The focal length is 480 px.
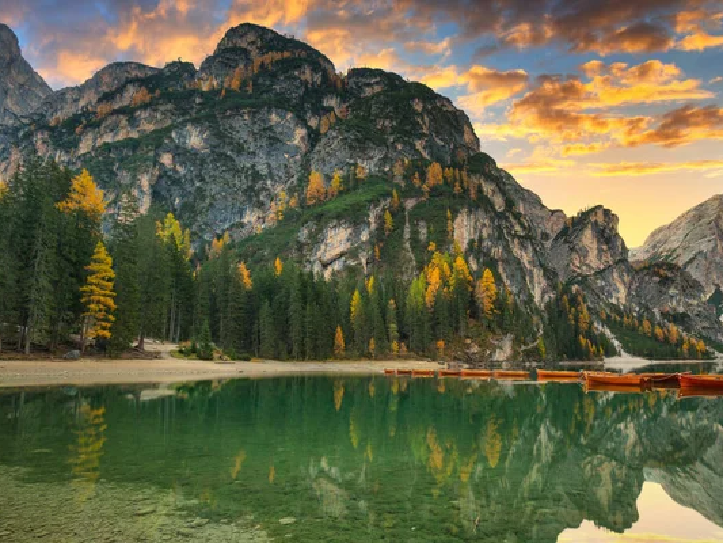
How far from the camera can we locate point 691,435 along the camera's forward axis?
27109 mm

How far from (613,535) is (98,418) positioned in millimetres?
25811

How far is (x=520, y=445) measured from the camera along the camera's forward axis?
22.9 m

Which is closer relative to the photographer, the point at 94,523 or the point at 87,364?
the point at 94,523

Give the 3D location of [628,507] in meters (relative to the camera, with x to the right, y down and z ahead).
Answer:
(8.04, 7.08, 14.30)

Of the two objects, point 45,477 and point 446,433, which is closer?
point 45,477

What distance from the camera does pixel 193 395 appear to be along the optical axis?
41.8 m

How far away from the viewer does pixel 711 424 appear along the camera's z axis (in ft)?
102

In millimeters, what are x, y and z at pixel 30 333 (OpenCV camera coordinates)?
(-34580, 6477, 51883)

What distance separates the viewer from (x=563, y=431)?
2757 cm

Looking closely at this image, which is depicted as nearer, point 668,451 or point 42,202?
point 668,451

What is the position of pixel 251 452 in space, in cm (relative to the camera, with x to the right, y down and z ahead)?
(-449, 743, 2003)

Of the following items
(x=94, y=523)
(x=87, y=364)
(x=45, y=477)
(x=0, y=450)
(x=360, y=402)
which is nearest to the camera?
(x=94, y=523)

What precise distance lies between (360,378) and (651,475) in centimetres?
5975

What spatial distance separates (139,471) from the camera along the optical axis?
1628 cm

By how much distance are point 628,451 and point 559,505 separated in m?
11.7

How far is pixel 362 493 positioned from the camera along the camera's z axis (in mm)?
14535

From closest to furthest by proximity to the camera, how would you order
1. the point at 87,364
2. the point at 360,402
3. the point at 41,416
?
the point at 41,416
the point at 360,402
the point at 87,364

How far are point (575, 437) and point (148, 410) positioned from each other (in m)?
25.5

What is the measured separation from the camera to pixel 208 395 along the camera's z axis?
140 ft

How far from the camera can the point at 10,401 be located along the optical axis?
32.7 metres

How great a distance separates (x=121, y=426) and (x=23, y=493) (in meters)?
12.2

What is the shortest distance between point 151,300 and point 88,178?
1949 centimetres
